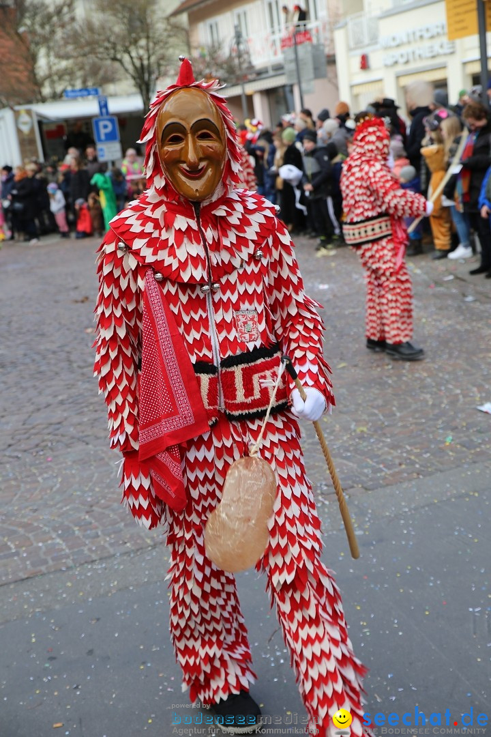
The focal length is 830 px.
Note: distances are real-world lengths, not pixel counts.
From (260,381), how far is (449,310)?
6278 millimetres

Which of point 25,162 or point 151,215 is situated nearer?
point 151,215

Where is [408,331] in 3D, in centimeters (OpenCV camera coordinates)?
(136, -31, 697)

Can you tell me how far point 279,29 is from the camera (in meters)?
35.6

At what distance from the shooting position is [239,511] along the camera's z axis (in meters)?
2.35

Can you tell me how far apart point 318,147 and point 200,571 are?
1158 cm

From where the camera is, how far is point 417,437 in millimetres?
5344

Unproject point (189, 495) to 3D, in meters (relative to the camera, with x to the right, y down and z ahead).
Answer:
(-0.18, 0.41, 2.66)

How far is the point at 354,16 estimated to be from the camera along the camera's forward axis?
2752 centimetres

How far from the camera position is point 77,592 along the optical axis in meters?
3.84

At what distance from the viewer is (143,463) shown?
2.66 meters

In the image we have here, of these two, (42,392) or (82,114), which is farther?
(82,114)

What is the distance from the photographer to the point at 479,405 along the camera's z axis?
5.77 m

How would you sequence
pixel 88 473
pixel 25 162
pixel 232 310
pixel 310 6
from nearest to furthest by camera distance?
pixel 232 310, pixel 88 473, pixel 25 162, pixel 310 6

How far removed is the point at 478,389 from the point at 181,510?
3933mm

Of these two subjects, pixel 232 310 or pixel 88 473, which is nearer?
pixel 232 310

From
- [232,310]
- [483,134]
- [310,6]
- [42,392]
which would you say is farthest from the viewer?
[310,6]

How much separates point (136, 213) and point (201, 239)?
0.77 ft

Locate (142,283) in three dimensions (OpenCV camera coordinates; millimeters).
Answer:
(-320, -265, 2600)

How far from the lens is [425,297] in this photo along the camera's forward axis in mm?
9234

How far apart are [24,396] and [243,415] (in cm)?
510

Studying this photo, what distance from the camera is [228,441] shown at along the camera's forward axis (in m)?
2.62

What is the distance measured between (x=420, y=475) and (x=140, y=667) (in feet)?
6.98
